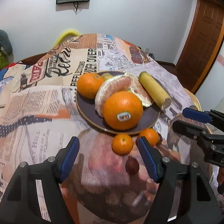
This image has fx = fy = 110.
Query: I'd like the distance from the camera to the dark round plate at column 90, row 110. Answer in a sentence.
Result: The z-distance from the camera to the dark round plate at column 90, row 110 is 20.8 centimeters.
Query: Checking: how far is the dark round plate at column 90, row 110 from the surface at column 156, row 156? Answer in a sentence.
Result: The dark round plate at column 90, row 110 and the surface at column 156, row 156 are 15.9 centimeters apart.
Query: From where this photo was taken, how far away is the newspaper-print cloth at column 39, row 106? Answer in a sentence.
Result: Measured from the camera, the newspaper-print cloth at column 39, row 106 is 19.2 centimeters away.
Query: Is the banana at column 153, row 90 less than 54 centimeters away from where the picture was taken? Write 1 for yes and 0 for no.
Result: 1
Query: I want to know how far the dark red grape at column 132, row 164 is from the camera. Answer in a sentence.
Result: From the viewpoint of this photo, the dark red grape at column 132, row 164 is 14.0 centimeters away.
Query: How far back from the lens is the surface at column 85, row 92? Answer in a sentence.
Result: Seen from the camera, the surface at column 85, row 92 lies at a depth of 20.1 centimeters.
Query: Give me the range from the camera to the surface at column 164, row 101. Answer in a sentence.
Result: The photo places the surface at column 164, row 101 at a depth of 20.1 centimeters.
